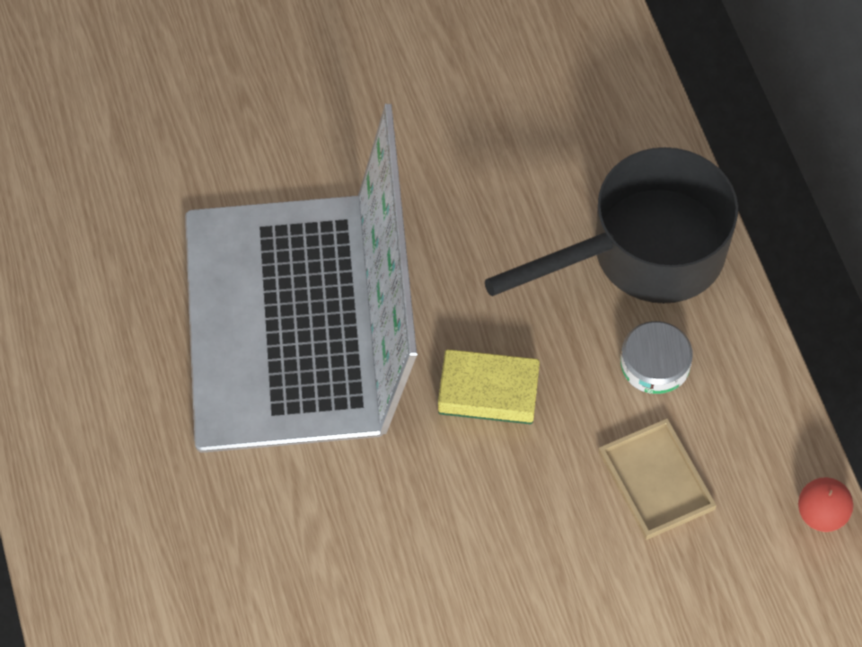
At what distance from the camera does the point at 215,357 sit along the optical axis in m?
2.44

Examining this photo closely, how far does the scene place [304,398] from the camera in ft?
7.93

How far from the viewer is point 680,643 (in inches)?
89.87

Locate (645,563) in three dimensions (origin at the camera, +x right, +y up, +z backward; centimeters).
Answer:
(24.7, -27.8, -232.8)

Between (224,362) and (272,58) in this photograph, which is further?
(272,58)

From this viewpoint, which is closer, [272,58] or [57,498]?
[57,498]

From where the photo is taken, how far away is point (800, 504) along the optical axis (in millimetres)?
2322

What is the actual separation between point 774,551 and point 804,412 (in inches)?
7.28

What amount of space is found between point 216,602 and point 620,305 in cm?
61.3

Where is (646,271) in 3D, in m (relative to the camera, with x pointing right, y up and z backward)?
(0.259, 0.062, -2.422)

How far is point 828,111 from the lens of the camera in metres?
3.15

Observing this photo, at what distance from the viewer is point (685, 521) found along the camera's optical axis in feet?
7.70

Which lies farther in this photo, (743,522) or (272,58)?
(272,58)

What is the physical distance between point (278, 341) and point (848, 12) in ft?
3.48

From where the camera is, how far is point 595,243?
2.42m

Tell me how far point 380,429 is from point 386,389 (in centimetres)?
6.3

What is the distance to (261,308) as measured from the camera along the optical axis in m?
2.48
